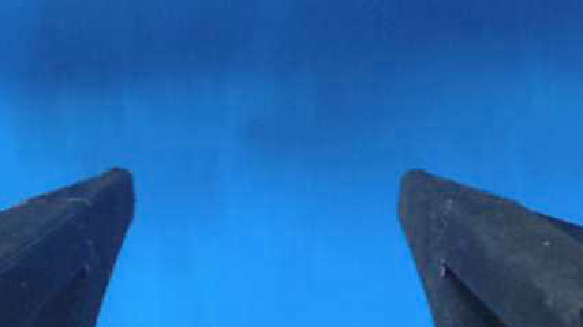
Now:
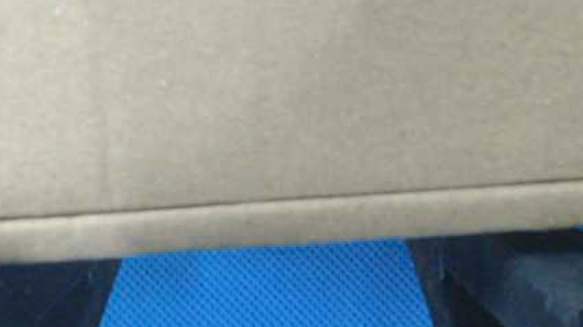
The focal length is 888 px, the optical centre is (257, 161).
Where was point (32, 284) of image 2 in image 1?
on the gripper
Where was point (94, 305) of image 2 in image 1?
on the gripper
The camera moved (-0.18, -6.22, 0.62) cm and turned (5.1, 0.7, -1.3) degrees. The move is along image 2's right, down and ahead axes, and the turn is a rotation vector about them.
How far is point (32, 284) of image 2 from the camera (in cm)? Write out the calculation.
In image 1: it moves with the camera, so can't triangulate
Depth ≈ 11.4 cm
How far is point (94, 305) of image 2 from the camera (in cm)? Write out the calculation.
In image 1: it moves with the camera, so can't triangulate
Depth ≈ 14.3 cm
